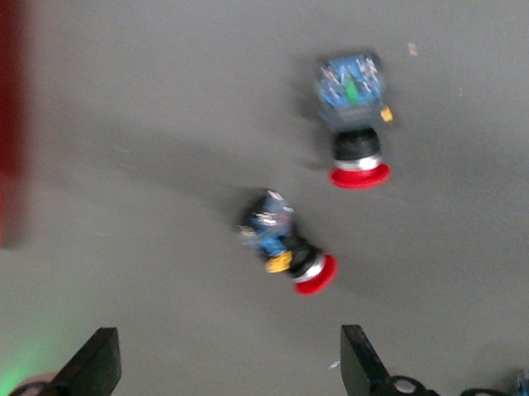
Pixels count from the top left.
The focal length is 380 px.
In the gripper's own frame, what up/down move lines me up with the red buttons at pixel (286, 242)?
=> Up 2.8 cm.
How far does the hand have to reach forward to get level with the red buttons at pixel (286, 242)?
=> 10.7 cm.
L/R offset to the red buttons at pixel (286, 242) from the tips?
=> Right 3.3 cm.
